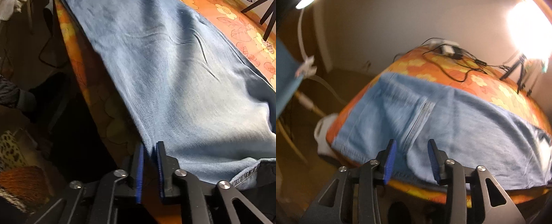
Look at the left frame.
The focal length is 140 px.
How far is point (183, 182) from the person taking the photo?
2.73 inches

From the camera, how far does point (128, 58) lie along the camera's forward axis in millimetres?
181

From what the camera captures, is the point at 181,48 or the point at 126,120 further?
the point at 181,48

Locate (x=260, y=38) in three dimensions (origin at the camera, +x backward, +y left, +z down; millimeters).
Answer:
(-257, -343, -211)

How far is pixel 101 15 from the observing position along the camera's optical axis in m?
0.222

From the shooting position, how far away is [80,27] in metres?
0.210

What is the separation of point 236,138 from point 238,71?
0.419ft

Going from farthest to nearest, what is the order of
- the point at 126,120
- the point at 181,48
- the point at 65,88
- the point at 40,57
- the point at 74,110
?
the point at 40,57 > the point at 65,88 > the point at 74,110 > the point at 181,48 > the point at 126,120

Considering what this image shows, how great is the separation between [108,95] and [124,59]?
0.170 feet

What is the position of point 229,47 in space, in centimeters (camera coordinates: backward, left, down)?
(-20.7, -16.7, -12.0)

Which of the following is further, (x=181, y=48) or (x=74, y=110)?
(x=74, y=110)

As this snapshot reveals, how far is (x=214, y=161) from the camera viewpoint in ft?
0.472

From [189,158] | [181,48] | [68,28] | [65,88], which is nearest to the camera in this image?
[189,158]

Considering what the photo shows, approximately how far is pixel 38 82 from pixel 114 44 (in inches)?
24.16

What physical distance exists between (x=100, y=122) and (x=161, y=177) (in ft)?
0.372

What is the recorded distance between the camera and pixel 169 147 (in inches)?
5.79

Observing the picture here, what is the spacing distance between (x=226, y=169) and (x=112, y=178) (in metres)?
0.128

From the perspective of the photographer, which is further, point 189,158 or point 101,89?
point 101,89

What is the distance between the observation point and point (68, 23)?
8.75 inches

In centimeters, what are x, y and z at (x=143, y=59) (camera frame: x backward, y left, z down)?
(-18.0, -0.6, -6.9)

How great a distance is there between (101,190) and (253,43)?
415mm

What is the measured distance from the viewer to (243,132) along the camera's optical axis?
0.137m

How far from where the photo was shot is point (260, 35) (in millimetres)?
265
